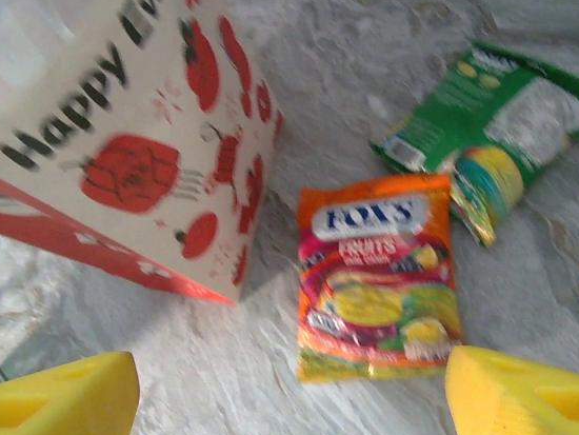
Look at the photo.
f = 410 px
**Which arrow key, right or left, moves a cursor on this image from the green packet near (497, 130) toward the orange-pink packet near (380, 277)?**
Left

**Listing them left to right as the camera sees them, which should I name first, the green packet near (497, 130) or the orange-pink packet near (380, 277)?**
The orange-pink packet

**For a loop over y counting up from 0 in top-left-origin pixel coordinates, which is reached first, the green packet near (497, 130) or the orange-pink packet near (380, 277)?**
The green packet

